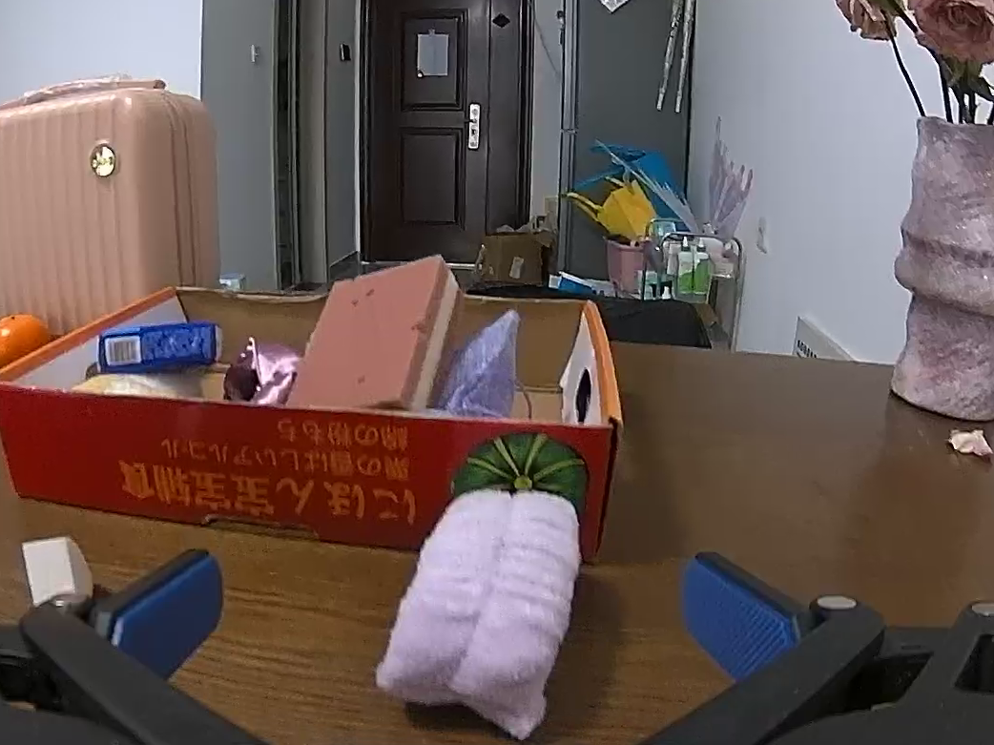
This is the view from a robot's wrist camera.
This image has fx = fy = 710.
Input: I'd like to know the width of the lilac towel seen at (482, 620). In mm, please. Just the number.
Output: 53
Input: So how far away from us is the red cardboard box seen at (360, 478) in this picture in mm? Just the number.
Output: 307
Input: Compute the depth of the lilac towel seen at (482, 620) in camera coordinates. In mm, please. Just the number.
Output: 214
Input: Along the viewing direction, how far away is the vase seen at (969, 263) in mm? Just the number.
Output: 432
